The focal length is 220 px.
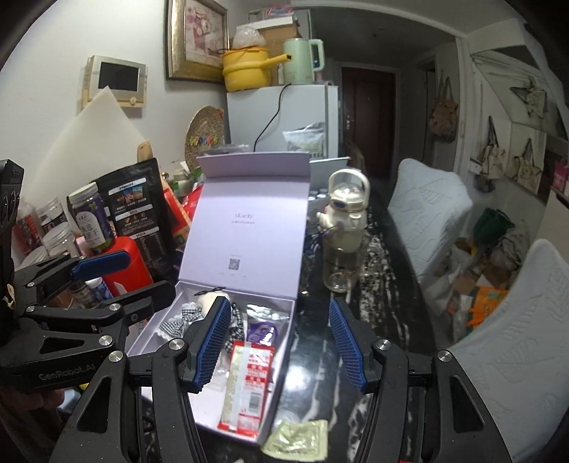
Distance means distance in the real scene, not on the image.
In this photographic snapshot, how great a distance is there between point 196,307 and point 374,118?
3867 mm

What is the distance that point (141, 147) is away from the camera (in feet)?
1.128

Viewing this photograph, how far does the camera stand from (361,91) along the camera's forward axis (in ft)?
9.195

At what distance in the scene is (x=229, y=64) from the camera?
0.720m

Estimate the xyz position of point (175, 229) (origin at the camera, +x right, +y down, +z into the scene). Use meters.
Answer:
(-0.217, -0.028, 0.414)

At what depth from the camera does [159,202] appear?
382mm

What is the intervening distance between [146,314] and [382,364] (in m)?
0.122

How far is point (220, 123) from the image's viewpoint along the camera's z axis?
69.8 cm

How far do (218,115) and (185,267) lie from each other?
0.567m

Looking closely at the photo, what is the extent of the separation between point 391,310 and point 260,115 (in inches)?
36.15

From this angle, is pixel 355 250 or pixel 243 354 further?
pixel 355 250

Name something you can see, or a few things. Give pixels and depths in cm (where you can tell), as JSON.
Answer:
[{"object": "crumpled pale green packet", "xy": [297, 442]}, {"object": "red-and-white snack packet", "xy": [246, 383], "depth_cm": 24.4}, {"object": "clear glass cup", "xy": [341, 267]}, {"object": "dark marbled table", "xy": [384, 285], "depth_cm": 42.4}, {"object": "white robot-shaped bottle", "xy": [343, 210], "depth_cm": 44.9}]

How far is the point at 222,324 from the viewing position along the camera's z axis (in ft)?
0.338

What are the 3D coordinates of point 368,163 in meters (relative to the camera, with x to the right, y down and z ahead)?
(1.543, -1.395, 3.452)

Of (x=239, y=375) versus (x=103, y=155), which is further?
(x=103, y=155)

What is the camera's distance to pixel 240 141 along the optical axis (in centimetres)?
96.0

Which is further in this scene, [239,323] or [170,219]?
[170,219]

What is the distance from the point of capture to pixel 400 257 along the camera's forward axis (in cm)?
50.0
